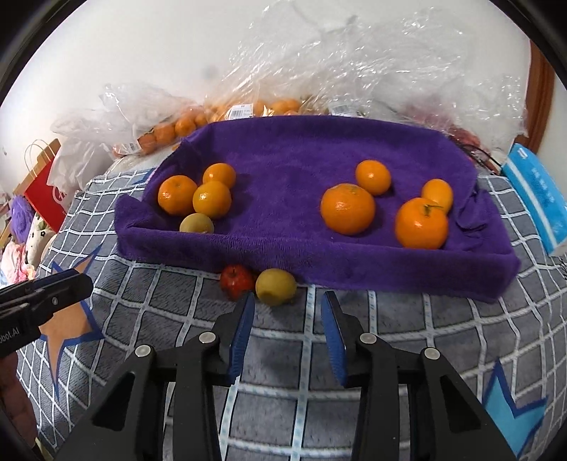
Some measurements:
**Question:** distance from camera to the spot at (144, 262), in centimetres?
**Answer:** 17.1 cm.

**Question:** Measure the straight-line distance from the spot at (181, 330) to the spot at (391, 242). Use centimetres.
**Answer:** 17.1 cm.

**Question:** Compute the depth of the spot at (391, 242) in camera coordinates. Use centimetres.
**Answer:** 15.9 cm.

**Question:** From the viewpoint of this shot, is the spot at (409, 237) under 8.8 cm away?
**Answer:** No.

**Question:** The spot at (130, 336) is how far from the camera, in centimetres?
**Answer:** 12.5 cm.

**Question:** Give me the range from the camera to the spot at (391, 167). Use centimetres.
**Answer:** 21.7 cm.

